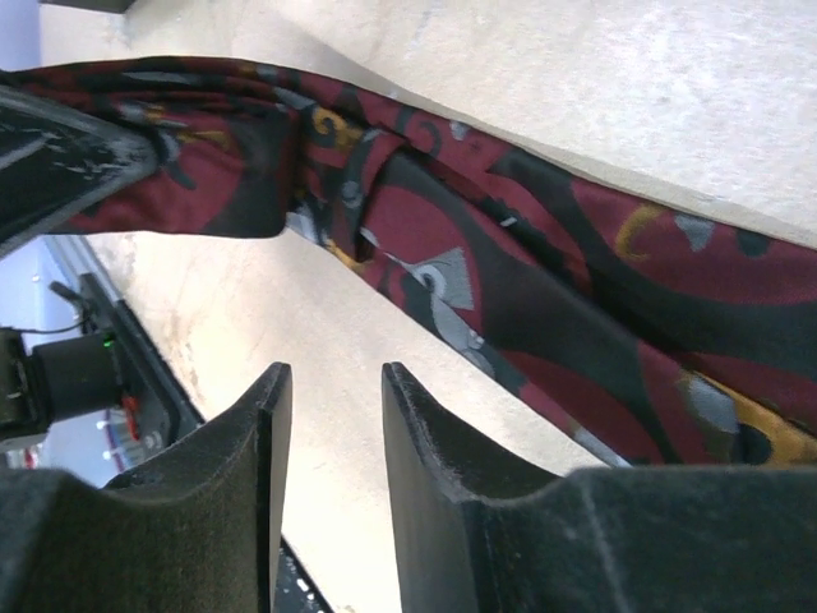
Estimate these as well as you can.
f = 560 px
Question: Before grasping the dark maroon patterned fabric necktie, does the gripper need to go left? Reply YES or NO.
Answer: NO

